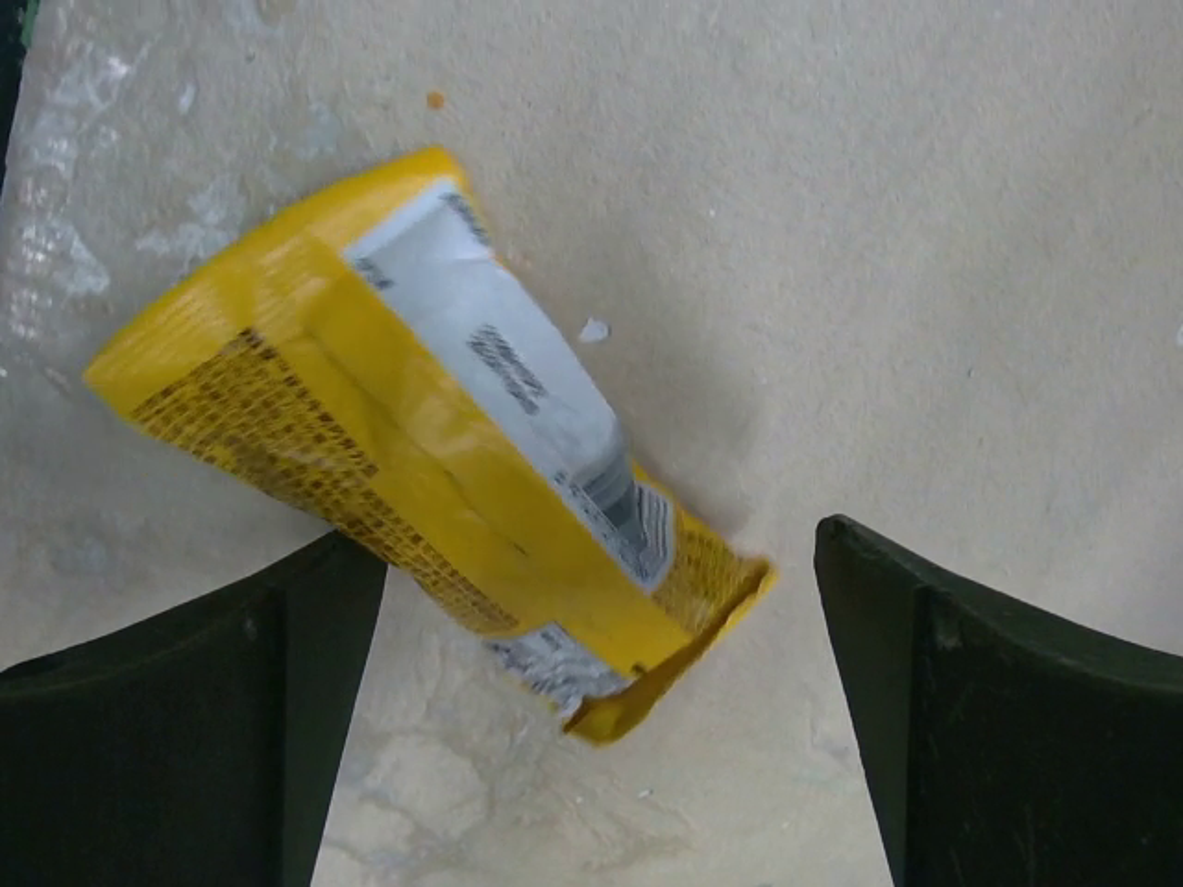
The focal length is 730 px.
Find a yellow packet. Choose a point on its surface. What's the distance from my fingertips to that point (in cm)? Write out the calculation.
Where the fingertips would meet: pixel (598, 530), depth ≈ 15.0 cm
Yellow packet: pixel (355, 359), depth ≈ 11.4 cm
Forward = object depth − fingertip depth = 11.4 − 15.0 = -3.6 cm
Right of the fingertips ≈ -3.8 cm
Down from the fingertips ≈ -3.1 cm
Distance = √(forward² + right² + down²) = √((-3.6)² + (-3.8)² + (-3.1)²) = 6.1 cm
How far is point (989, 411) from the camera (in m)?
0.179
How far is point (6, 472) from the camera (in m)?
0.130
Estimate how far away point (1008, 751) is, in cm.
7.9
